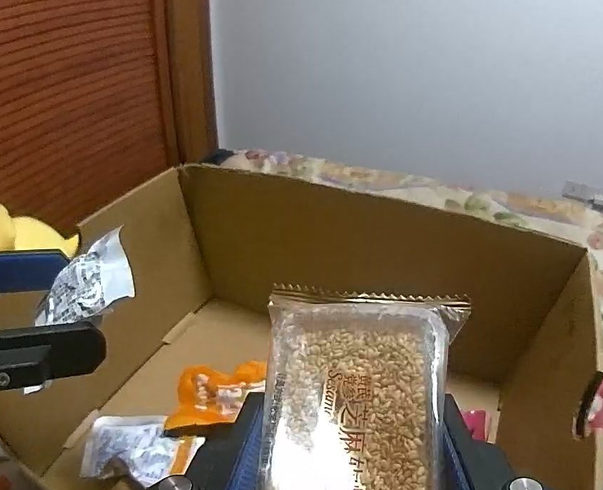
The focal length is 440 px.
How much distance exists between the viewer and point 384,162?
205.7cm

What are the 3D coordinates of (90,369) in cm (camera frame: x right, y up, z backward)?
(-7.4, -4.1, -13.5)

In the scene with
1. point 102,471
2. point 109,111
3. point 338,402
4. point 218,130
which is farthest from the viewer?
point 218,130

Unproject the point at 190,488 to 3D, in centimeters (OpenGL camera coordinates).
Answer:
(-2.3, -4.6, -7.4)

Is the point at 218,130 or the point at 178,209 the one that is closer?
the point at 178,209

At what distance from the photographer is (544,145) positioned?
1.681m

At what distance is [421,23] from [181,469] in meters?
1.878

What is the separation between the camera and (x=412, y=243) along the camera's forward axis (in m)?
0.272

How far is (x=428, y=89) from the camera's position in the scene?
1.794m

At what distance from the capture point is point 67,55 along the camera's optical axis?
826 mm

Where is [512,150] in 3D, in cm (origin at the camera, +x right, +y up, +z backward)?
(91.8, 44.0, -175.9)

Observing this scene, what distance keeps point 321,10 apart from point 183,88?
0.947m

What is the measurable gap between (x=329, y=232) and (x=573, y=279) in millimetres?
161

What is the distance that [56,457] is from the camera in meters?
0.241

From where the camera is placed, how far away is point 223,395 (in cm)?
27.0

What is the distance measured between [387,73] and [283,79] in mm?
516

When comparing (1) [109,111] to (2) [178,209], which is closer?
(2) [178,209]

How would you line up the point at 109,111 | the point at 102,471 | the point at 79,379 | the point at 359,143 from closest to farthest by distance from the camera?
the point at 102,471, the point at 79,379, the point at 109,111, the point at 359,143

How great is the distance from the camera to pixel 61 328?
4.97 inches

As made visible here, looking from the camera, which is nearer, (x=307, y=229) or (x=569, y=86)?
(x=307, y=229)

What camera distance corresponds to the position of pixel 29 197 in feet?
2.693

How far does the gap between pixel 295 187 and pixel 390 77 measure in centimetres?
174.3

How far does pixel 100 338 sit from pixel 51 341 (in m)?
0.018
